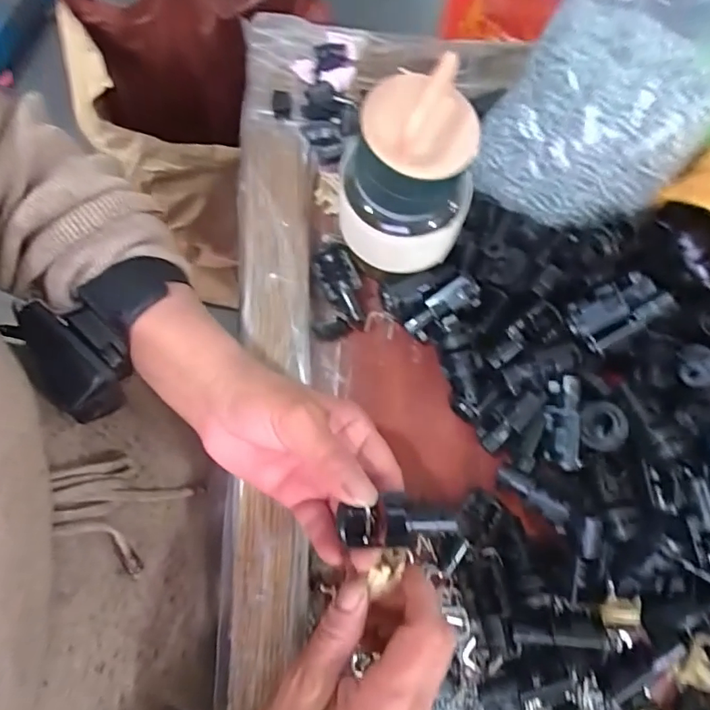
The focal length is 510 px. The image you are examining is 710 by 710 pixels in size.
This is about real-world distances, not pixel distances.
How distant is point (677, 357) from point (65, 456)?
35.6 cm

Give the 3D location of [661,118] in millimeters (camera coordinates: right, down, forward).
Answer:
(169, -128, 286)

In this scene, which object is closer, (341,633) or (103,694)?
(341,633)

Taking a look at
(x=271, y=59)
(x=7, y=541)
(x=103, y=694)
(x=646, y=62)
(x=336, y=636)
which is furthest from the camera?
(x=271, y=59)

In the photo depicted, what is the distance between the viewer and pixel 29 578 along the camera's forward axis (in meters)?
0.210

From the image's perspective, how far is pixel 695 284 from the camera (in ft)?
1.039

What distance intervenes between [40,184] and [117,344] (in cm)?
8.6

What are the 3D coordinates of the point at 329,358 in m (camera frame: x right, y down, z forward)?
(-0.017, 0.005, 0.348)

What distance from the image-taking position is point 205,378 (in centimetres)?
26.1

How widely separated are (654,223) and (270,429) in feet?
0.933

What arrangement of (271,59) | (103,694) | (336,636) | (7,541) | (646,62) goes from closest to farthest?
(7,541) → (336,636) → (103,694) → (646,62) → (271,59)

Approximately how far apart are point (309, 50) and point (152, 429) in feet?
0.960

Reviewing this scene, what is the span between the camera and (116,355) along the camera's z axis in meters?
0.283

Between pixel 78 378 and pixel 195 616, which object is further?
pixel 195 616

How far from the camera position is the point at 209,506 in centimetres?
33.5

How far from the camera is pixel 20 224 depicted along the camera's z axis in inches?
10.51

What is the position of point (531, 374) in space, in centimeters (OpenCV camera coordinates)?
(10.8, 1.3, 30.6)

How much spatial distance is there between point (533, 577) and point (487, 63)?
34.5cm

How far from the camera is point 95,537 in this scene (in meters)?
0.265

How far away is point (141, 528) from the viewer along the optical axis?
0.951 ft

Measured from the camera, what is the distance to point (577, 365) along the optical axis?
12.27 inches

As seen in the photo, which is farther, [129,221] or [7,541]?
[129,221]

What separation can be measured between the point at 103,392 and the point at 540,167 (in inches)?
11.12
